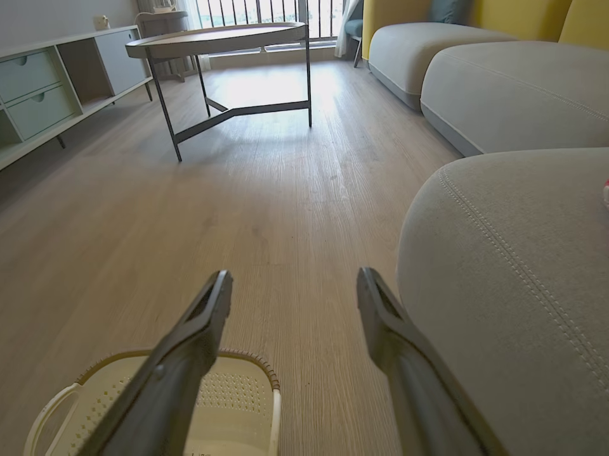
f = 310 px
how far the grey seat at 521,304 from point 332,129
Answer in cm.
140.7 cm

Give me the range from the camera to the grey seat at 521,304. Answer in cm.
27.6 cm

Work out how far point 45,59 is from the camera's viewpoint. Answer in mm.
1334 mm

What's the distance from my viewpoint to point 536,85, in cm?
79.5 cm

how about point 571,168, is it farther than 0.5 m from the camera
No

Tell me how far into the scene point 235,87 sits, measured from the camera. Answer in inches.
98.6 in

